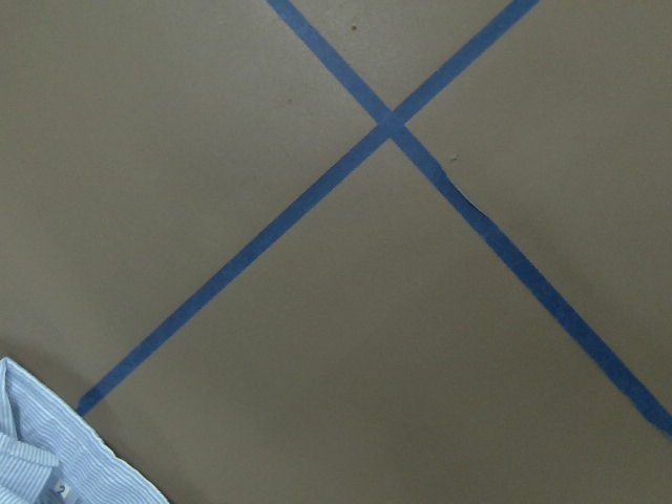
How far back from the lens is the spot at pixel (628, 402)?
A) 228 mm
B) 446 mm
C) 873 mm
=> A)
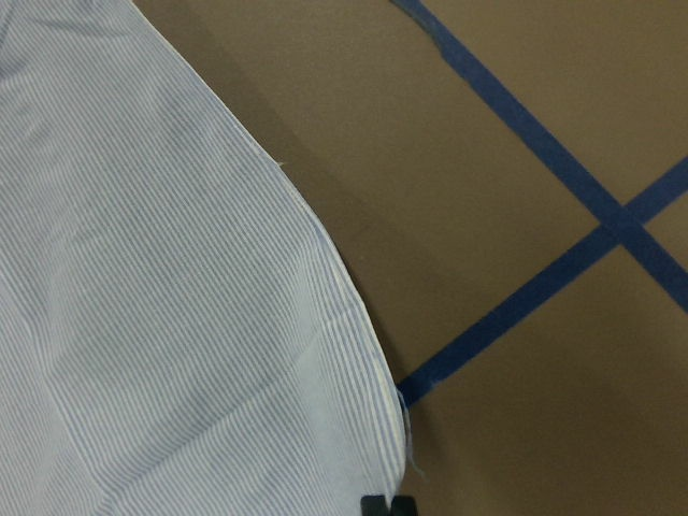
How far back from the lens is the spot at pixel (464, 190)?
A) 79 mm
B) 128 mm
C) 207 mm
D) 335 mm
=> C)
